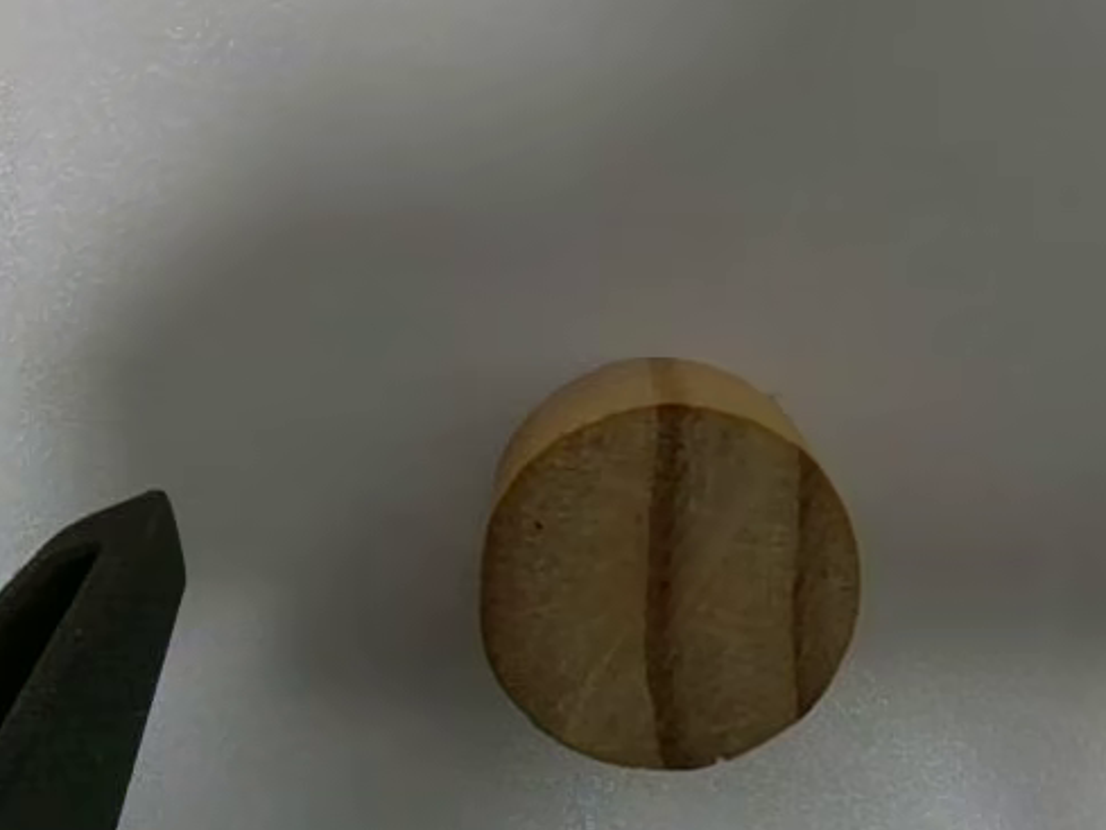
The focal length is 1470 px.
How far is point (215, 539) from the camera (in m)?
0.14
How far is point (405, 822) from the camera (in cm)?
15.0
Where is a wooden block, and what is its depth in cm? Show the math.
Location: (675, 550)
Endpoints: (485, 564), (858, 564)
Span in the image = 858 − 485 = 373 px
Real span ≈ 3.1 cm
Depth = focal length × real span / span in the image = 1470 × 3.1 / 373 = 12.2 cm
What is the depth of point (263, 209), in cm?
13.1
